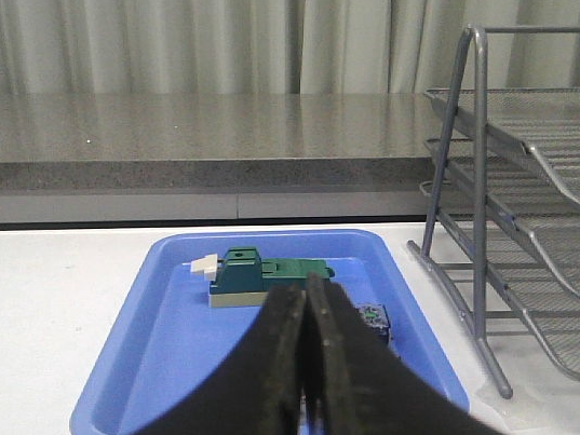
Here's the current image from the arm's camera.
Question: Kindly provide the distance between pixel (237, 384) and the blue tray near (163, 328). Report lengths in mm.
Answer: The distance is about 442 millimetres.

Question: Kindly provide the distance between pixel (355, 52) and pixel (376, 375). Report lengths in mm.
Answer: The distance is about 1284 millimetres.

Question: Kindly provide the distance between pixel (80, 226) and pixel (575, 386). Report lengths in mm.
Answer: The distance is about 611 millimetres.

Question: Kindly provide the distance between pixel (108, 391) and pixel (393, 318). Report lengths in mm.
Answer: The distance is about 248 millimetres.

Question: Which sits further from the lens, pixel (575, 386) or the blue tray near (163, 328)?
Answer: The blue tray near (163, 328), it's more distant.

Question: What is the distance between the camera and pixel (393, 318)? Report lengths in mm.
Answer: The depth is 490 millimetres.

